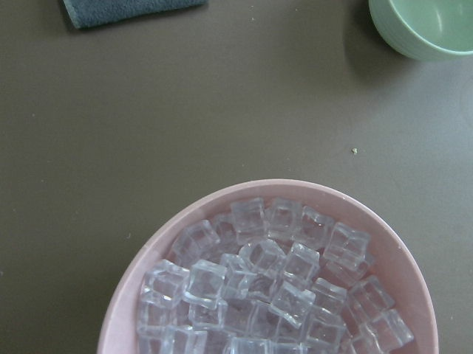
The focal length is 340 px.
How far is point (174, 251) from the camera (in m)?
0.236
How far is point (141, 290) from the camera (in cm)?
22.4
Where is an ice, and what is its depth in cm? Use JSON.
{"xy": [208, 274], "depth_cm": 22.7}
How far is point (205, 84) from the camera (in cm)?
30.6
